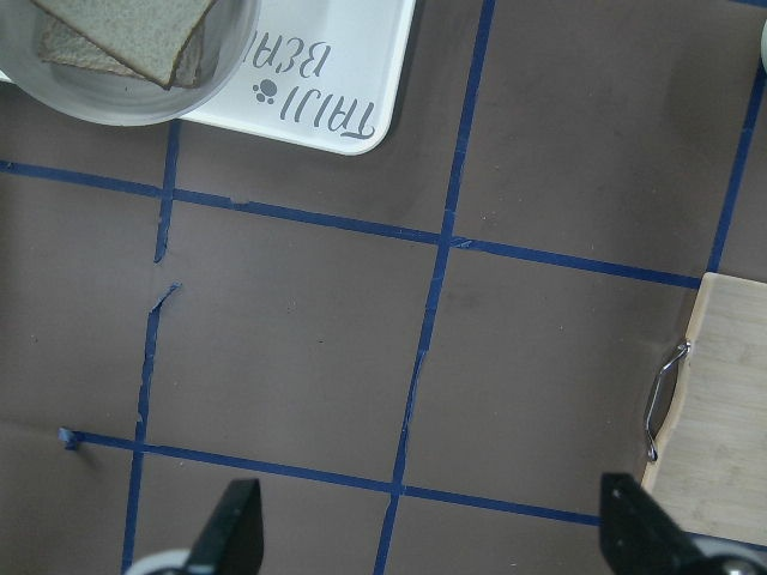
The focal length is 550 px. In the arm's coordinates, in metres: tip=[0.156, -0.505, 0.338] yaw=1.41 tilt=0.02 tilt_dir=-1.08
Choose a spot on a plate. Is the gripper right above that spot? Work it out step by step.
Plate: at (145, 110)
Going straight down, the gripper lands at: (406, 313)
Offset right in the picture ≈ -0.190 m
Offset up in the picture ≈ 0.164 m
Picture right, in the arm's axes = (cos(yaw), sin(yaw)) = (cos(1.41), sin(1.41)) = (0.160, 0.987)
Picture up, in the arm's axes = (-sin(yaw), cos(yaw)) = (-0.987, 0.160)
Move = offset right × picture right + offset up × picture up = -0.190 × (0.160, 0.987) + 0.164 × (-0.987, 0.160) = (-0.192, -0.161) m
Goal = tip + move = (0.156, -0.505) + (-0.192, -0.161) = (-0.036, -0.666) m
Distance to move = √((-0.192)² + (-0.161)²) = 0.251 m
Lined up (within 0.02 m)? 0.251 ≥ 0.02, so no
